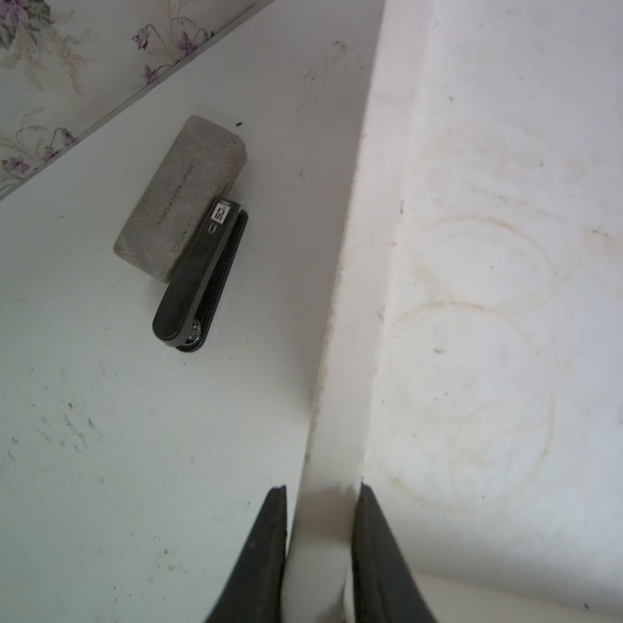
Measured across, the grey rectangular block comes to 6.7 cm.
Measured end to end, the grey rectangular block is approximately 16.0 cm.
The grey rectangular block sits 35.9 cm from the camera.
